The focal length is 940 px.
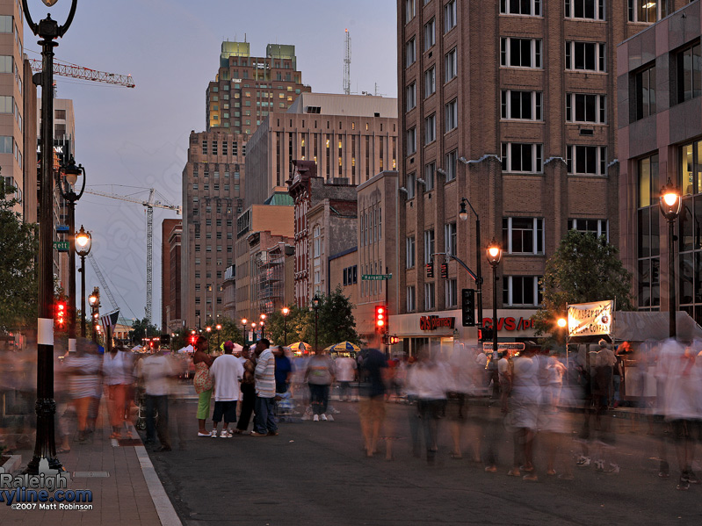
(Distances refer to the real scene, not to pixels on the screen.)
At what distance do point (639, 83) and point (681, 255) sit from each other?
923 cm

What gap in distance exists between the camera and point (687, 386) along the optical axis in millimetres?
13076

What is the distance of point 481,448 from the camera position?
17.9 m

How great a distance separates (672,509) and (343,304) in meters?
68.0

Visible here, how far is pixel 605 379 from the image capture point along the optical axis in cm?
2297

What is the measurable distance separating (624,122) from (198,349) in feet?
103

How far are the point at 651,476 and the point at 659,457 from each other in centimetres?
292

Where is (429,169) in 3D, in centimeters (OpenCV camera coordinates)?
(568, -682, 6779)

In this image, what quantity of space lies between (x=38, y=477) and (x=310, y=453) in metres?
6.48

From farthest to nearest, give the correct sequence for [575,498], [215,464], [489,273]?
[489,273] > [215,464] > [575,498]

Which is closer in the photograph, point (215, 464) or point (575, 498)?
point (575, 498)

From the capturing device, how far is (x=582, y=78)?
203 ft

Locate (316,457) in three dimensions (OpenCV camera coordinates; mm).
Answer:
(-618, 3506, 16904)

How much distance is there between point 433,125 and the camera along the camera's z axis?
67.4 metres

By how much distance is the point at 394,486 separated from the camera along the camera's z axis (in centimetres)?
1303

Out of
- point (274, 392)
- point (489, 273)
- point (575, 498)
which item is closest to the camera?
point (575, 498)

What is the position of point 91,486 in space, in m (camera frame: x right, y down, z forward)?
(-3.41, 2.93, 12.36)

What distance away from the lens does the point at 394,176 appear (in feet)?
249

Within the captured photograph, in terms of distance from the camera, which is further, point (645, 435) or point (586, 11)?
point (586, 11)

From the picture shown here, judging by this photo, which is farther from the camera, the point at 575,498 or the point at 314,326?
the point at 314,326

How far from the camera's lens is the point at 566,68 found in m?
61.9

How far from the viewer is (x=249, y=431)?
22.5m

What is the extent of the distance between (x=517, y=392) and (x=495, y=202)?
4751cm
